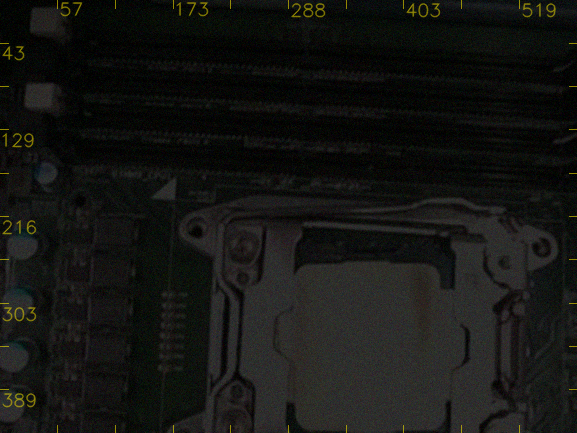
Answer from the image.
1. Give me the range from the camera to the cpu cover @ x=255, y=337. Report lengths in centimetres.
17.8cm
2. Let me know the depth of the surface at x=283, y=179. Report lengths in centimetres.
19.1cm
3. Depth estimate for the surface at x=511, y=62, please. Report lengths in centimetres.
20.0cm
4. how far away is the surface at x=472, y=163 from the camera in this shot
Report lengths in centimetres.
19.4cm
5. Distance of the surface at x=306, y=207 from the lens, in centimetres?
18.6cm
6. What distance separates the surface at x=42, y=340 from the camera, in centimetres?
17.8cm
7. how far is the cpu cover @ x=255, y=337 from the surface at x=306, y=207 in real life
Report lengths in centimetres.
3.7cm
